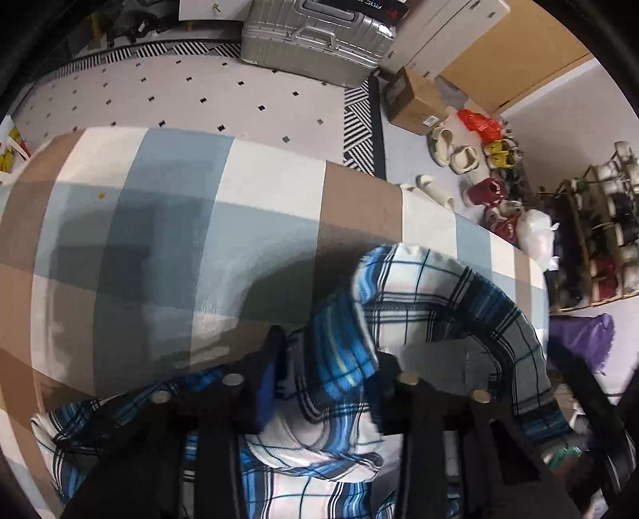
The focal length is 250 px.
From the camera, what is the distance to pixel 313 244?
0.444ft

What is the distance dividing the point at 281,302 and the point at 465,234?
16.9 cm

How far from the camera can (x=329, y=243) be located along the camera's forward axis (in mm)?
139

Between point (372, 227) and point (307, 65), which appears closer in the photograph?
point (372, 227)

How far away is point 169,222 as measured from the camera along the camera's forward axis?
0.349 ft

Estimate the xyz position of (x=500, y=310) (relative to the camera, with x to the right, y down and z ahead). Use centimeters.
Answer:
(11.2, 2.3, 12.3)

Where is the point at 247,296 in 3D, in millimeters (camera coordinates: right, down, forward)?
(-36, 11, 118)

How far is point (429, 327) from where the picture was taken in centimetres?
14.2

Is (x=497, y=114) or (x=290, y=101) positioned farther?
(x=497, y=114)

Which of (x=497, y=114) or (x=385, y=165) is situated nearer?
(x=385, y=165)

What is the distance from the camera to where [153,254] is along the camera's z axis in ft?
0.333

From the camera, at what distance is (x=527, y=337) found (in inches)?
4.40

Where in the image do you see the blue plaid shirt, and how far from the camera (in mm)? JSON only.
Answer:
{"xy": [431, 291], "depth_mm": 135}

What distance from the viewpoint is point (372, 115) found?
71.8cm

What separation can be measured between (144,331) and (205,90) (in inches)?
30.33

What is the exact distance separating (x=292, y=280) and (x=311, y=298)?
0.014m

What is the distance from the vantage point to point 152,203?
10.3cm

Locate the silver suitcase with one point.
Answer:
[315, 36]

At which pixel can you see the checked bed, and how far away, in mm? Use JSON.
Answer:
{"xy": [159, 223], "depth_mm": 104}

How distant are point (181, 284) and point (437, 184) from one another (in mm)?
848
